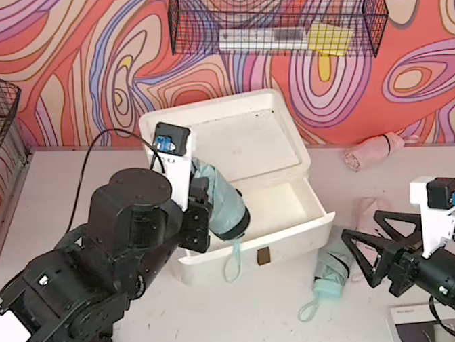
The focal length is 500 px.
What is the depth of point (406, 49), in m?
1.07
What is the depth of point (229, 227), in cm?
70.6
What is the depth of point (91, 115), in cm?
119.9
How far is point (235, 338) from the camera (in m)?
0.92
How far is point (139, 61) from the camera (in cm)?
108.6
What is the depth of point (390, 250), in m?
0.58
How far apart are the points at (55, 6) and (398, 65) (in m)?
0.73
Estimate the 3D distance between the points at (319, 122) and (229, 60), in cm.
27.9
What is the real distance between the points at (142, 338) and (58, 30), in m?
0.64
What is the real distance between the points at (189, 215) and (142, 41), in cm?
63.1
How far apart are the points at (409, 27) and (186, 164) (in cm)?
71.3
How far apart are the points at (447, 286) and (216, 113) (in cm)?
52.9
